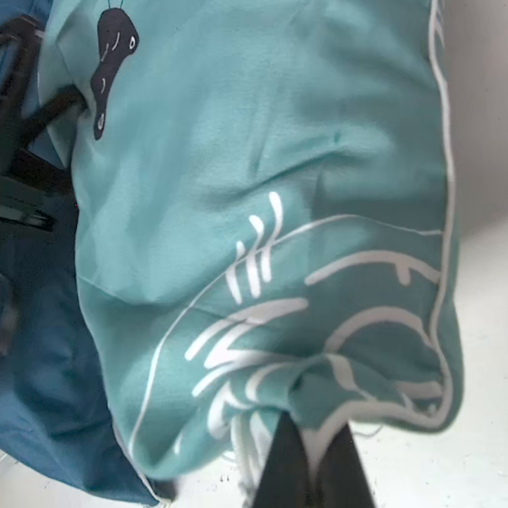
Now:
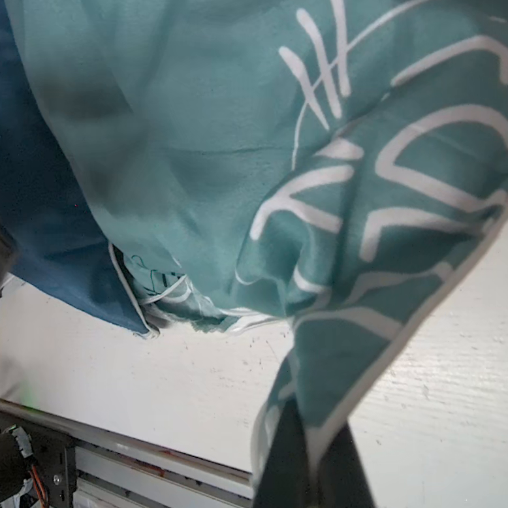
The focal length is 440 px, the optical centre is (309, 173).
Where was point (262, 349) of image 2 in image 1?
out of view
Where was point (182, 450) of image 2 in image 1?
out of view
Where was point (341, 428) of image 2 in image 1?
on the gripper
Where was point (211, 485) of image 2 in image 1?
out of view
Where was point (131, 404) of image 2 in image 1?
out of view
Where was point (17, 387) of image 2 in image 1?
out of view
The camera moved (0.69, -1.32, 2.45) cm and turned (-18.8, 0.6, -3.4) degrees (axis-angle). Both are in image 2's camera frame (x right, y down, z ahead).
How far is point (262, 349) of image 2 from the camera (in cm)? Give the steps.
In image 1: out of view, so can't triangulate
Estimated depth ~ 32.9 cm
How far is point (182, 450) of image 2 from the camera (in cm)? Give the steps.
In image 1: out of view, so can't triangulate
Estimated depth ~ 37.8 cm
